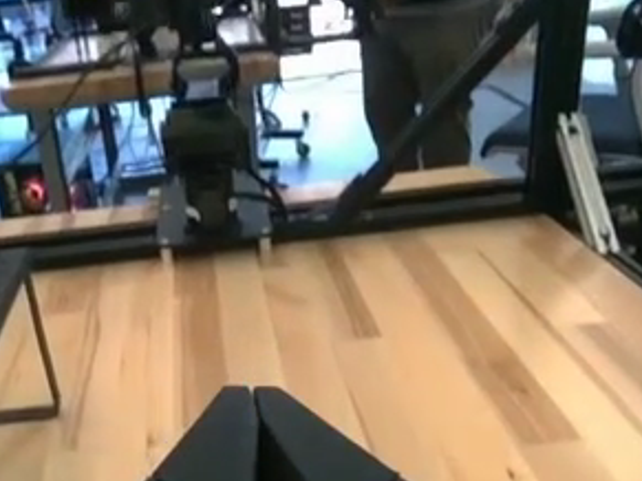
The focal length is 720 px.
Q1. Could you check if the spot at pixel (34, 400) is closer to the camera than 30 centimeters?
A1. no

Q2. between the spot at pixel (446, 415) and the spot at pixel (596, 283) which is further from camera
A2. the spot at pixel (596, 283)

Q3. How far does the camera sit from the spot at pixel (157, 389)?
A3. about 55.6 centimeters

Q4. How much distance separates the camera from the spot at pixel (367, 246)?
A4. about 80.6 centimeters

